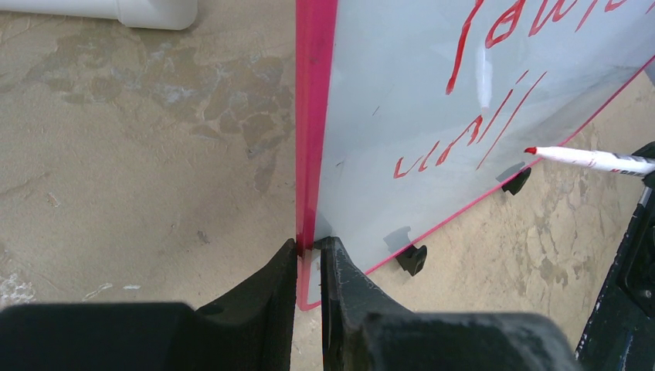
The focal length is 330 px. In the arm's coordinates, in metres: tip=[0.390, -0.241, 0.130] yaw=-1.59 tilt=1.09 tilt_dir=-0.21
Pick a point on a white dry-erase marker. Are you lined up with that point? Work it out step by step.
White dry-erase marker: at (624, 164)
Spot straight below the gripper: (314, 242)
Offset right in the picture ~ 0.153 m
Offset up in the picture ~ 0.042 m
Picture right, in the arm's axes = (cos(yaw), sin(yaw)) = (cos(-1.59), sin(-1.59)) = (-0.019, -1.000)
Picture up, in the arm's axes = (-sin(yaw), cos(yaw)) = (1.000, -0.019)
Move = offset right * picture right + offset up * picture up = 0.153 * (-0.019, -1.000) + 0.042 * (1.000, -0.019) = (0.039, -0.154) m
New position = tip + move = (0.390, -0.241) + (0.039, -0.154) = (0.429, -0.395) m
Length of the move = sqrt(0.039**2 + (-0.154)**2) = 0.159 m
Lined up (within 0.02 m)? 0.159 >= 0.02, so no
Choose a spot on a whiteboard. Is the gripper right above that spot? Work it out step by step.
Whiteboard: at (442, 84)
Spot straight below the gripper: (314, 242)
Offset right in the picture ~ 0.020 m
Offset up in the picture ~ 0.046 m
Picture right, in the arm's axes = (cos(yaw), sin(yaw)) = (cos(-1.59), sin(-1.59)) = (-0.019, -1.000)
Picture up, in the arm's axes = (-sin(yaw), cos(yaw)) = (1.000, -0.019)
Move = offset right * picture right + offset up * picture up = 0.020 * (-0.019, -1.000) + 0.046 * (1.000, -0.019) = (0.046, -0.021) m
New position = tip + move = (0.390, -0.241) + (0.046, -0.021) = (0.436, -0.262) m
Length of the move = sqrt(0.046**2 + (-0.021)**2) = 0.051 m
Lined up (within 0.02 m)? 0.051 >= 0.02, so no
